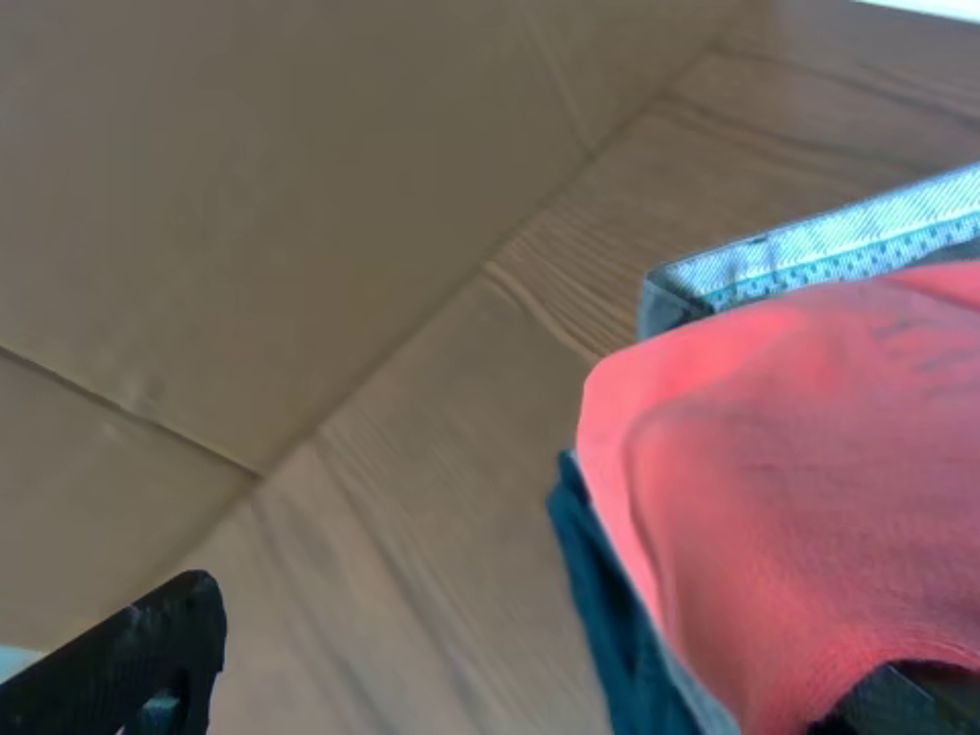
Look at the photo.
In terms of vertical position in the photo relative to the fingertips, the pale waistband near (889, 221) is further up.
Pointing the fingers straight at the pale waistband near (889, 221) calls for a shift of 18.3 cm to the right and 0.1 cm up.
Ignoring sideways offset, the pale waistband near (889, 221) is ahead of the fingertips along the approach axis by 22.7 cm.
